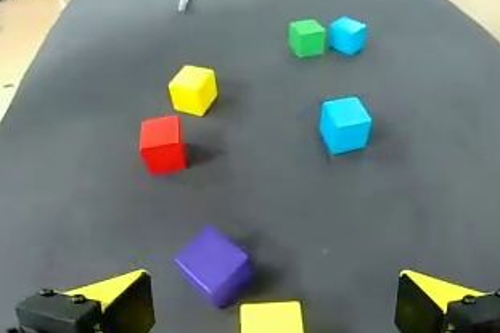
Q1. For the yellow cube at (x=192, y=89), is its width over 3 inches?
A1. No

Q2. Estimate how far the red cube at (x=164, y=153) lies from the blue cube at (x=346, y=121) in the physical scene. Report lengths in inches. Answer in a sentence.
A2. It comes to 5.3 inches.

Q3. Which sits in front relative to the camera, the purple cube at (x=217, y=266) or the yellow cube at (x=192, y=89)? Answer in a sentence.
A3. Pretty sure it's the purple cube.

